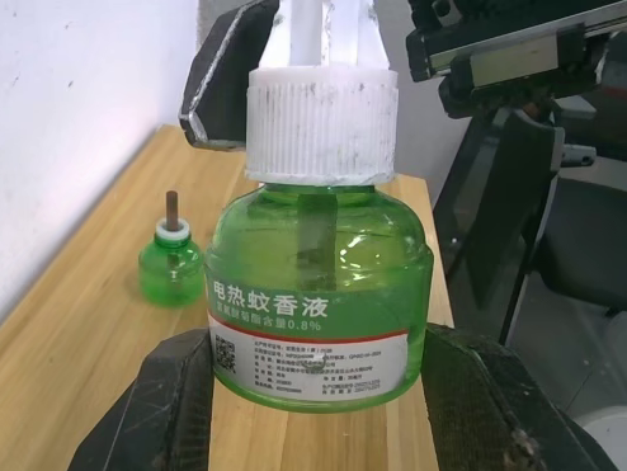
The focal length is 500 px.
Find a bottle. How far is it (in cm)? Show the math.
Pixel: (170, 263)
Edge pixels: (142, 250), (198, 247)
Size in the image = √((198 - 142)² + (250 - 247)²) = 56 px
True size ≈ 3.3 cm
Distance = focal length · true size / size in the image = 500 · 3.3 / 56 = 29.5 cm
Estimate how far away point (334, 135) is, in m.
0.075
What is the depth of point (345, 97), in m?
0.073
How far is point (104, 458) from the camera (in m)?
0.062
